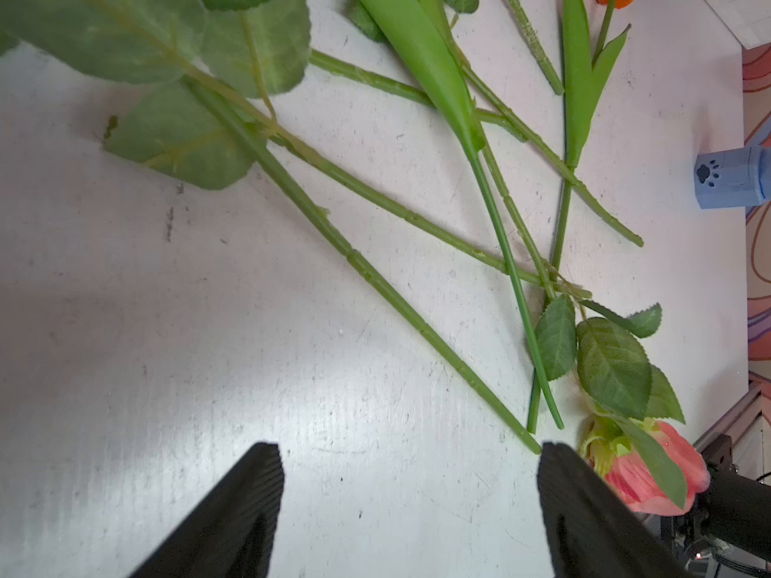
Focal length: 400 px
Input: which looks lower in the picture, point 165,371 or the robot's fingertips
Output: The robot's fingertips.
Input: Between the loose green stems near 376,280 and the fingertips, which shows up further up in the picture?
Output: The loose green stems near 376,280.
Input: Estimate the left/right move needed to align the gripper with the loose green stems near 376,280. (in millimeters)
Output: Left: 13 mm.
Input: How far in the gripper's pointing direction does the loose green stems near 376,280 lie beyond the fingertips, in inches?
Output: 3 in.
